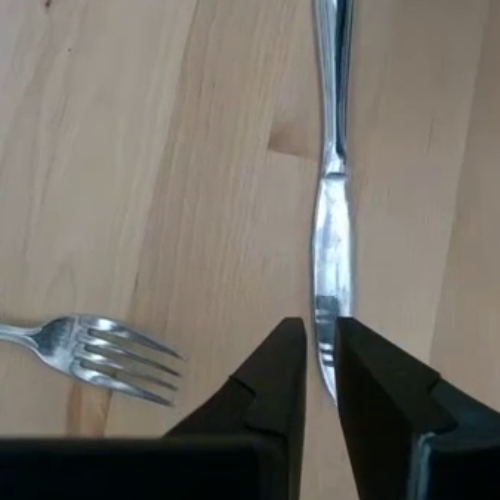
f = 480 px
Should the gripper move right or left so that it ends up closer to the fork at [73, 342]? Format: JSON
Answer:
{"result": "left"}
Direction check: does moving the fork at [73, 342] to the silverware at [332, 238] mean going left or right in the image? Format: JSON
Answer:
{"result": "right"}
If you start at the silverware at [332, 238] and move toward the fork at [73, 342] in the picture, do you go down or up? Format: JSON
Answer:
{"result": "down"}
